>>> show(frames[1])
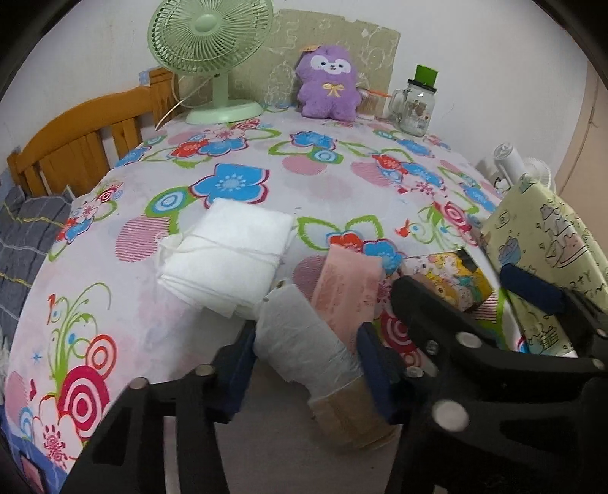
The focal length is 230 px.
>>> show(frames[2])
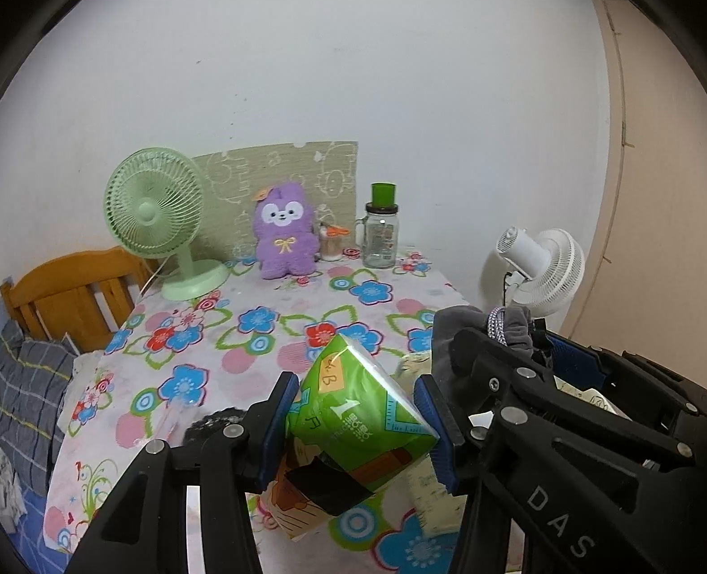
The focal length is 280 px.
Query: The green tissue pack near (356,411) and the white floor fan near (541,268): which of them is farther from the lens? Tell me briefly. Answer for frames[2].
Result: Looks like the white floor fan.
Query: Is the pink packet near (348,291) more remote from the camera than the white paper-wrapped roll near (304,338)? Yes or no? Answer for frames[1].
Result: Yes.
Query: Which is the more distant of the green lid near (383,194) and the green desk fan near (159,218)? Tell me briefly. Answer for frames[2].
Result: The green lid, it's more distant.
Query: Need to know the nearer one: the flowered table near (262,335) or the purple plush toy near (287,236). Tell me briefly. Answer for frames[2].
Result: I'd say the flowered table.
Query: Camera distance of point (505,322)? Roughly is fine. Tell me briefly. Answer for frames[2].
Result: 0.11 m, roughly.
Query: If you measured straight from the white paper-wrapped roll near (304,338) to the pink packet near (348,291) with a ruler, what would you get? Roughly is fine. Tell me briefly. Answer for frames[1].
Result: It comes to 0.05 m.
